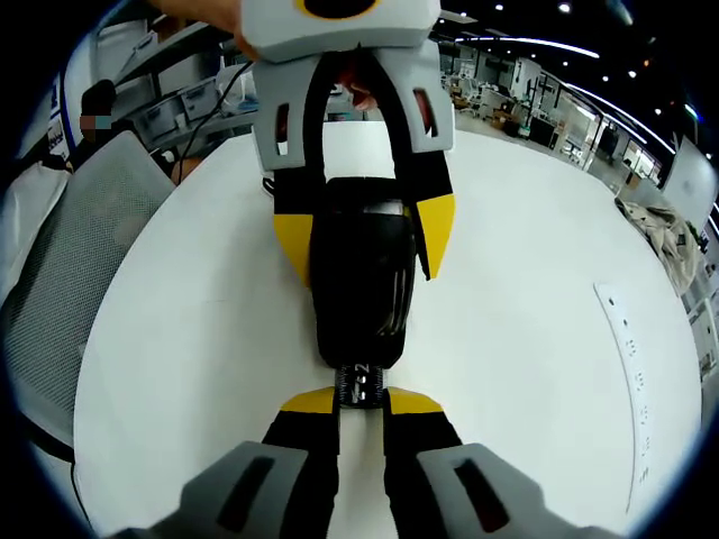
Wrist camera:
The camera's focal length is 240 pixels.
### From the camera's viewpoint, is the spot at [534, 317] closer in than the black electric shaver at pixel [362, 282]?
no

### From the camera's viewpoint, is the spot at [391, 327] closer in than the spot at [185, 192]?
yes

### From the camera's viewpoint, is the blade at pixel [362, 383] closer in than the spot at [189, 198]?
yes

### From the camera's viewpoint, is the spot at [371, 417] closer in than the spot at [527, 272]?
yes

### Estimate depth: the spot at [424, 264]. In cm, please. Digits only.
12.6

